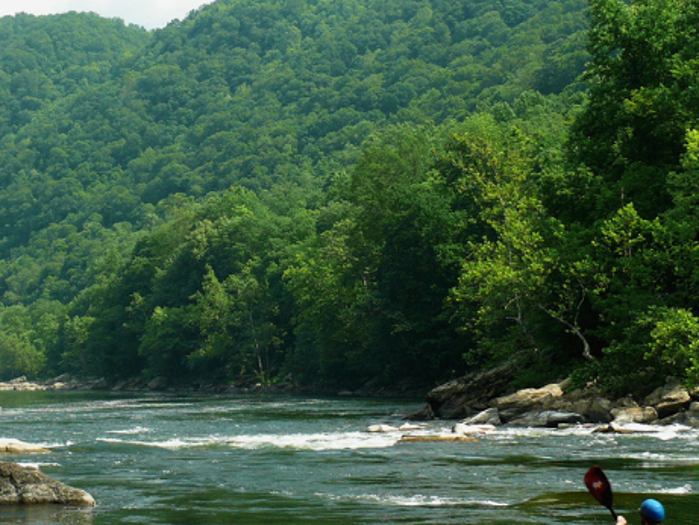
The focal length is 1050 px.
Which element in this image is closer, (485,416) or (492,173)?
(485,416)

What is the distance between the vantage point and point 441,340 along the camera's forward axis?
2416 inches

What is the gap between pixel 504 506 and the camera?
55.7 ft

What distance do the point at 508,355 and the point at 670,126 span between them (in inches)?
513

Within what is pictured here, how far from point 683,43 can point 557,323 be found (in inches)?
492

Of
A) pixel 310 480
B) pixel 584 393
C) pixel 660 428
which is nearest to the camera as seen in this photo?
pixel 310 480

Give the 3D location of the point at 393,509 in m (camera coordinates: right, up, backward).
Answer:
(0.71, -3.99, -16.90)

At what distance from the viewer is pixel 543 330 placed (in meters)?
44.7

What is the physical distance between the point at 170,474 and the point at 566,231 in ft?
80.5

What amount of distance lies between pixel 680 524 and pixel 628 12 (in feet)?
110

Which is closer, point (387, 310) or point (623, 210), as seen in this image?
point (623, 210)

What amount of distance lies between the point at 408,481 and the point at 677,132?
26782 mm

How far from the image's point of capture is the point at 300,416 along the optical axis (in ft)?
148

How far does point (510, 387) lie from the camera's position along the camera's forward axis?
44523 mm

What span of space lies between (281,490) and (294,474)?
2.82 metres

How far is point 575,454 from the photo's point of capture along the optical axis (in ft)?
82.6

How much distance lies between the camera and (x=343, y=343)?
72.8 m

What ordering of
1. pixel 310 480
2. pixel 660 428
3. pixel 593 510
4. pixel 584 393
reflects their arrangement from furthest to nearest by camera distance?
pixel 584 393
pixel 660 428
pixel 310 480
pixel 593 510

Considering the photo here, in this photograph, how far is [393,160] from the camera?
70.4 m

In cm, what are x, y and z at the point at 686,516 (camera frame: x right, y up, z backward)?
(484, -367, -1537)

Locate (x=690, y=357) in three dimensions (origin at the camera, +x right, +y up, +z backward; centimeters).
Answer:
(1075, -302, -3397)

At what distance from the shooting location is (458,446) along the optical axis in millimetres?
28072

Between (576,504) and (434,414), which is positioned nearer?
(576,504)
